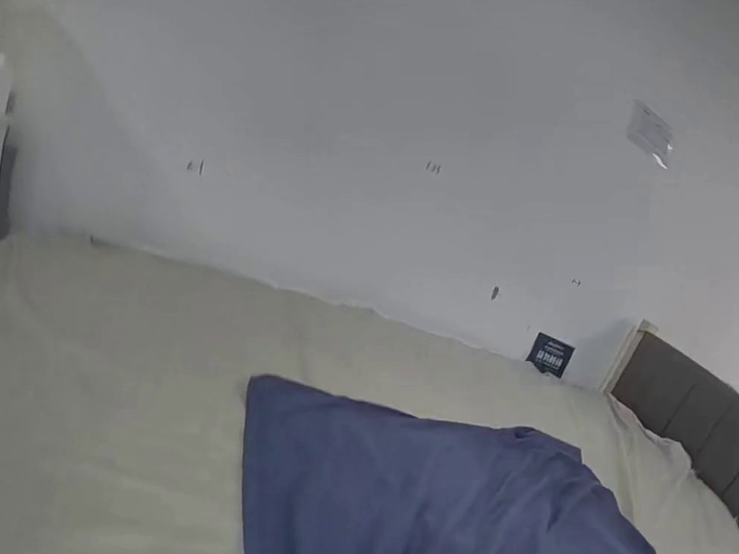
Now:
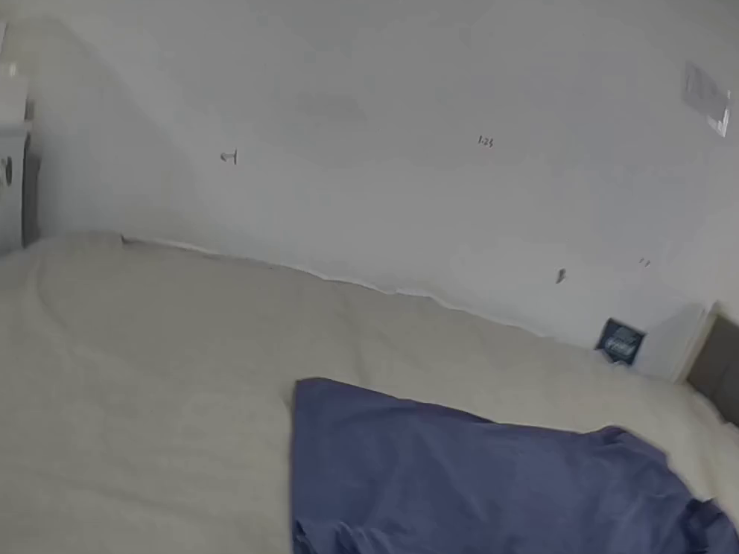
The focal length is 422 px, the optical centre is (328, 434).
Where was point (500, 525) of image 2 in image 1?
[414, 498]
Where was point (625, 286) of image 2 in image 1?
[556, 304]
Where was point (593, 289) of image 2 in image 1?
[525, 305]
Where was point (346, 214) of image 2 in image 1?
[299, 227]
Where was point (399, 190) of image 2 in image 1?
[350, 208]
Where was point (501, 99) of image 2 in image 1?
[453, 128]
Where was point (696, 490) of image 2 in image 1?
[604, 485]
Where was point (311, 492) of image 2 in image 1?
[261, 466]
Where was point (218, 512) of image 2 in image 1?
[188, 479]
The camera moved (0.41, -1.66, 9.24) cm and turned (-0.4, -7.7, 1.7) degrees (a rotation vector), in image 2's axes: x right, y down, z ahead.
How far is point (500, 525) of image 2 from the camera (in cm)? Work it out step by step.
Match in image 1: (414, 498)
Lens distortion: too large to triangulate
Estimated depth ≈ 35.7 cm
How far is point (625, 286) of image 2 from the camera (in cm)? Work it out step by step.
Match in image 1: (556, 304)
Lens distortion: too large to triangulate
Estimated depth ≈ 105.1 cm
